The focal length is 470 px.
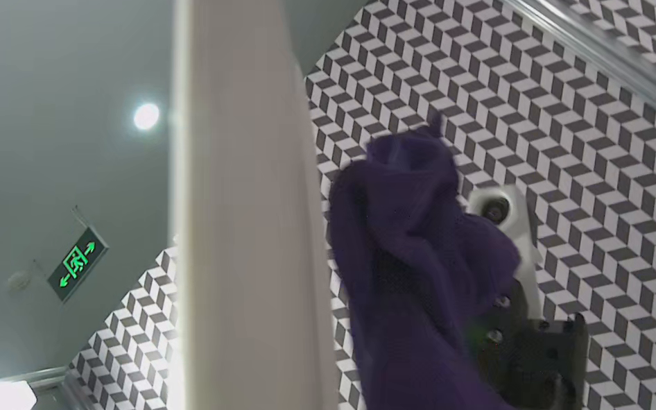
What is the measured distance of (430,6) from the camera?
792 millimetres

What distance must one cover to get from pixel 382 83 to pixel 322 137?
0.416 feet

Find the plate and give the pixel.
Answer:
[238,288]

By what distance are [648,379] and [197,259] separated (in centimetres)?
76.8

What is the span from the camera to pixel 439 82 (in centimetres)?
77.3

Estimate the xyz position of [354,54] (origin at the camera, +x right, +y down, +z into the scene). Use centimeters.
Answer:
(4.2, -23.8, 80.7)

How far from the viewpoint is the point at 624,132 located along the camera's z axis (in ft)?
2.344

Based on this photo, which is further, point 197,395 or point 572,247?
point 572,247

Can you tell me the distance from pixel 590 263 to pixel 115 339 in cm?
77.7

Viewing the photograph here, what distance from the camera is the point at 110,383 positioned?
801 mm

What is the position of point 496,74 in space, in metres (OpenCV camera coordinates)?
(0.257, -0.189, 0.761)

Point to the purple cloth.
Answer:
[431, 360]

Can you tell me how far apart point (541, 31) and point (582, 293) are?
0.369 metres

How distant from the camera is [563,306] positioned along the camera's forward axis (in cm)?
69.0

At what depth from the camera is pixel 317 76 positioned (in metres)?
0.818

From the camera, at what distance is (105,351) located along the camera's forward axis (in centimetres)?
81.3

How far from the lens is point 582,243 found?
2.298 ft
